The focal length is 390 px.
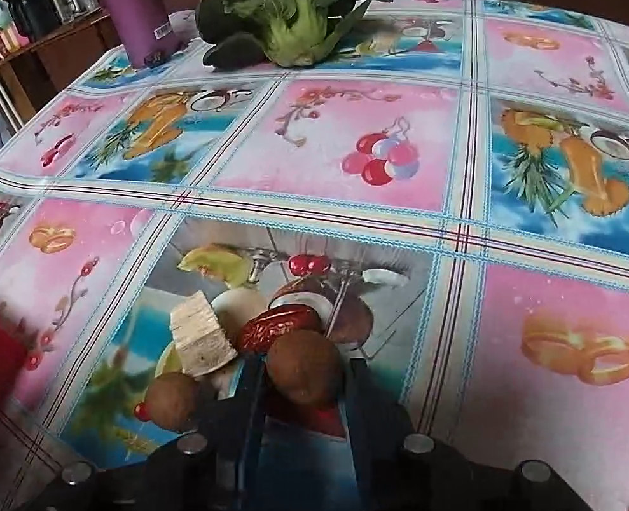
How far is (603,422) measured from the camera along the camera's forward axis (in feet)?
0.33

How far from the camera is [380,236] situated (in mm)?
168

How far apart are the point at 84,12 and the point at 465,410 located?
179.6cm

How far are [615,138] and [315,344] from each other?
23.7cm

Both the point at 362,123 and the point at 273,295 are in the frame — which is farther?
the point at 362,123

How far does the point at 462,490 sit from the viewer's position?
0.06 m

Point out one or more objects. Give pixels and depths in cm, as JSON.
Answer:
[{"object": "leafy green vegetable", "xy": [291, 10], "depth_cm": 25.6}, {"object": "red tray", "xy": [5, 340], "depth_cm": 14.4}, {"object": "pale cut chunk", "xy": [199, 337], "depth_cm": 12.3}, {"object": "red date", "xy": [275, 328], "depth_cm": 13.0}]

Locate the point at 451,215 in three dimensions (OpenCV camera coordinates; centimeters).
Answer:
(6.2, -1.8, 16.9)

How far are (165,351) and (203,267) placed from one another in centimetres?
4.3

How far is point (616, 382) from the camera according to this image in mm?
108

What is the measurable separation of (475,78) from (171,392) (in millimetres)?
275

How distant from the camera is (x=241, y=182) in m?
0.21

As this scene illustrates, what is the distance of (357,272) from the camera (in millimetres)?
157

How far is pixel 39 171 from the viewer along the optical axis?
0.28 m

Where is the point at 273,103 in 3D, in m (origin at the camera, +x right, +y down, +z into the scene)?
(-0.028, -0.108, 0.261)

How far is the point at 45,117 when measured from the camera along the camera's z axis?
0.34 meters

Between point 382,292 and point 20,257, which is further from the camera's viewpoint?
point 20,257

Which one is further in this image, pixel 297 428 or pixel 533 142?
pixel 533 142
